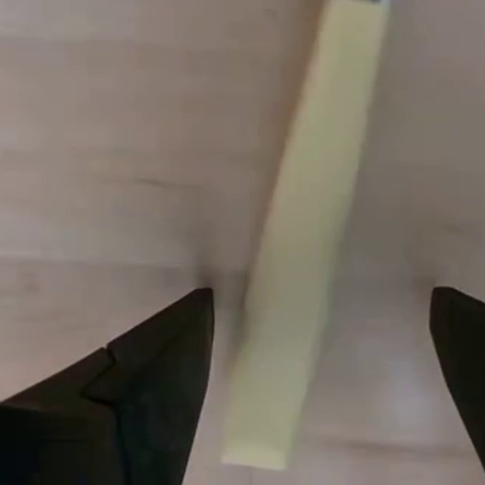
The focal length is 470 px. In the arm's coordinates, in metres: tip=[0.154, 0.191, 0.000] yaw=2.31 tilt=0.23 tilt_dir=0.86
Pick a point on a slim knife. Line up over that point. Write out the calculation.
Slim knife: pixel (302, 254)
Where the gripper would land: (320, 299)
Offset right in the image ≈ -0.005 m
Offset up in the image ≈ 0.011 m
Image right, in the arm's axes = (cos(yaw), sin(yaw)) = (cos(2.31), sin(2.31)) = (-0.674, 0.739)
Image up, in the arm's axes = (-sin(yaw), cos(yaw)) = (-0.739, -0.674)
Move = offset right × image right + offset up × image up = -0.005 × (-0.674, 0.739) + 0.011 × (-0.739, -0.674) = (-0.005, -0.011) m
Target = tip + move = (0.154, 0.191) + (-0.005, -0.011) = (0.149, 0.180) m
Distance to move = √((-0.005)² + (-0.011)²) = 0.012 m
Lined up before the move (within 0.02 m)? 0.012 < 0.02, so yes
